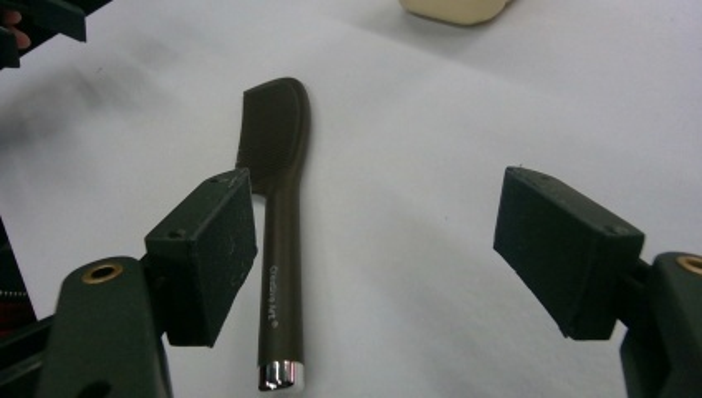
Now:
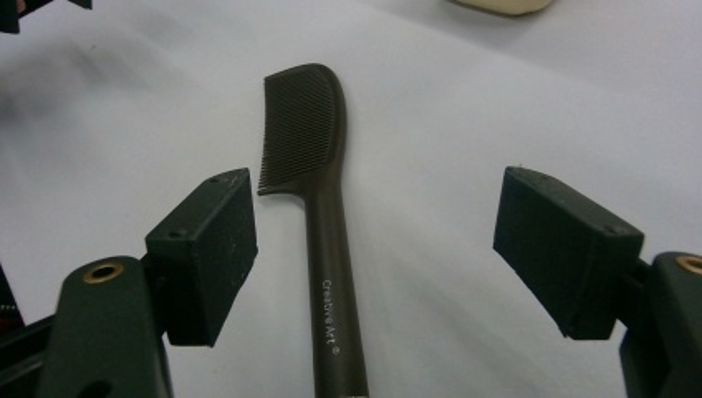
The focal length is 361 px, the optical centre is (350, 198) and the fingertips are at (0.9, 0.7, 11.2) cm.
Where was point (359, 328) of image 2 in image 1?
[300, 307]
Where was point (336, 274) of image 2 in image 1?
[284, 261]
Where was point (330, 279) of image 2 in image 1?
[277, 265]
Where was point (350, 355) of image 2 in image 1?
[289, 328]
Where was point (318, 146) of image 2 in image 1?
[282, 152]
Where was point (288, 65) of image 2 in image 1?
[265, 79]
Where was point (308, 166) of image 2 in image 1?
[272, 170]
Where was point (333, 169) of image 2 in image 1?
[293, 172]
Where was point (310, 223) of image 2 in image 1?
[268, 219]
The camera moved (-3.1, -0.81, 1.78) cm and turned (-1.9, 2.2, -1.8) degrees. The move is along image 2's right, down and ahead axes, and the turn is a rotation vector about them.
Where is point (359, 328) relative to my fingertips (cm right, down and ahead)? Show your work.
In image 1: (300, 307)
Lens distortion: small
Without the rotation = (300, 307) rotated by (1.9, -2.2, 1.8) degrees = (283, 293)
Shift in x = 283 − 359 = -76 px
Pixels from centre = 283 − 350 = -67 px
Depth = (focal length × move right − pixels from centre × move ahead) ÷ shift = (361 × (-3.1) − (-67) × 1.78) ÷ (-76) = (-1119.1 − (-119.26)) ÷ (-76) = -999.84 ÷ (-76) = 13.2 cm
Right of the camera = (x − centre x) × depth ÷ focal length = (359 − 350) × 13.2 ÷ 361 = 0.3 cm
Down from the camera = (y − centre y) × depth ÷ focal length = (328 − 198) × 13.2 ÷ 361 = 4.8 cm
From the fingertips = (right, down, depth) − fingertips = (0.3, 4.8, 13.2) − (0.9, 0.7, 11.2) = (-0.6, 4.1, 2.0) cm
Is that point where the fingertips would close? no
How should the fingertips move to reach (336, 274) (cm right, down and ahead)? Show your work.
In image 1: (284, 261)
Lens distortion: small
Without the rotation = (284, 261) rotated by (1.9, -2.2, 1.8) degrees = (268, 247)
Shift in x = 268 − 336 = -68 px
Pixels from centre = 268 − 350 = -82 px
Depth = (focal length × move right − pixels from centre × move ahead) ÷ shift = (361 × (-3.1) − (-82) × 1.78) ÷ (-68) = (-1119.1 − (-145.96)) ÷ (-68) = -973.14 ÷ (-68) = 14.3 cm
Right of the camera = (x − centre x) × depth ÷ focal length = (336 − 350) × 14.3 ÷ 361 = -0.6 cm
Down from the camera = (y − centre y) × depth ÷ focal length = (274 − 198) × 14.3 ÷ 361 = 3.0 cm
From the fingertips = (right, down, depth) − fingertips = (-0.6, 3.0, 14.3) − (0.9, 0.7, 11.2) = (-1.5, 2.3, 3.1) cm
Is that point where the fingertips would close? no
